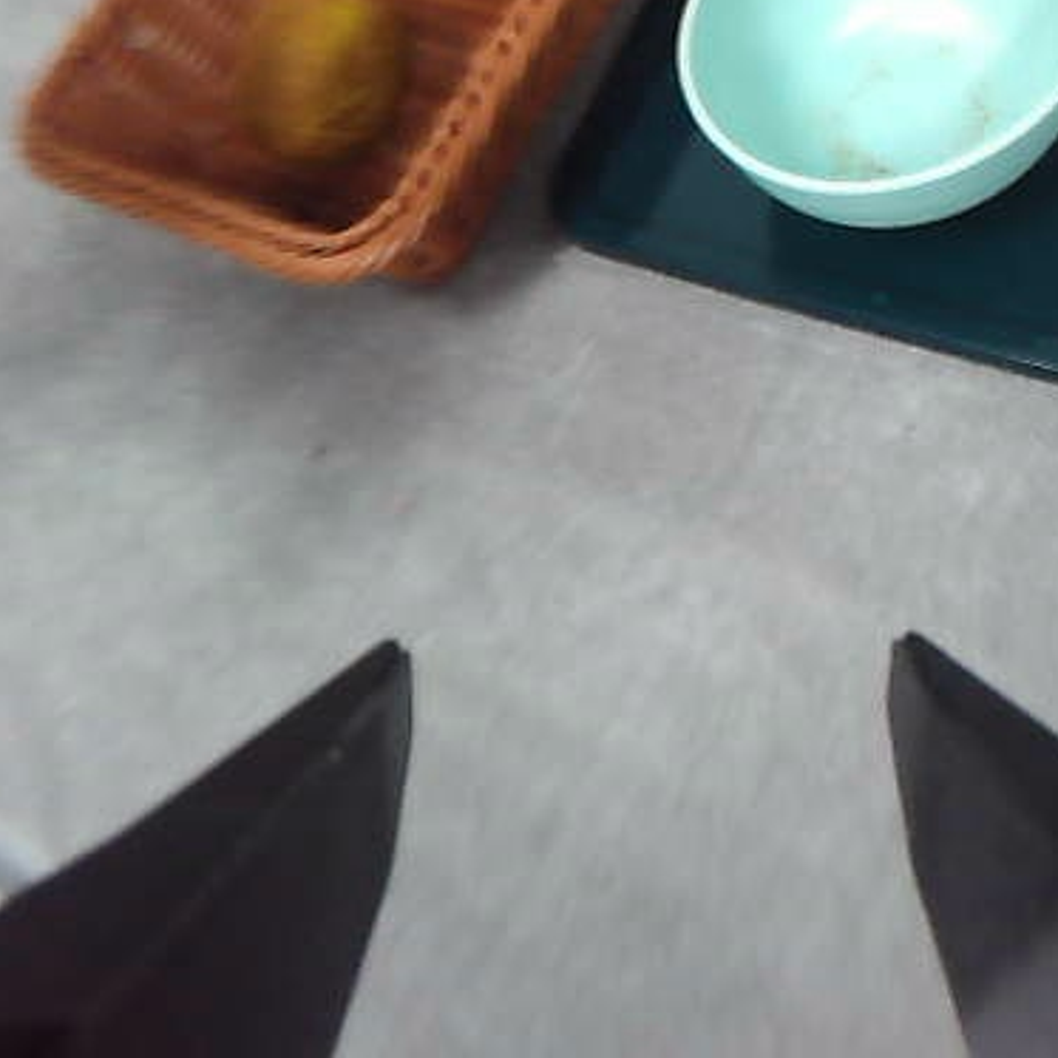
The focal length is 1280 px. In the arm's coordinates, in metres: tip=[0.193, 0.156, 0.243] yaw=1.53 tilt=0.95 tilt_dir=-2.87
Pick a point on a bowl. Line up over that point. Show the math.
Bowl: pixel (889, 38)
Going straight down, the gripper lands at: (1008, 938)
Error right in the picture ≈ -0.001 m
Error up in the picture ≈ 0.266 m
Picture right, in the arm's axes = (cos(yaw), sin(yaw)) = (cos(1.53), sin(1.53)) = (0.041, 0.999)
Picture up, in the arm's axes = (-sin(yaw), cos(yaw)) = (-0.999, 0.041)
Move = error right * picture right + error up * picture up = -0.001 * (0.041, 0.999) + 0.266 * (-0.999, 0.041) = (-0.266, 0.010) m
New position = tip + move = (0.193, 0.156) + (-0.266, 0.010) = (-0.073, 0.166) m
Distance to move = sqrt((-0.266)^2 + 0.010^2) = 0.266 m
Lined up before the move (within 0.02 m)? 0.266 >= 0.02, so no
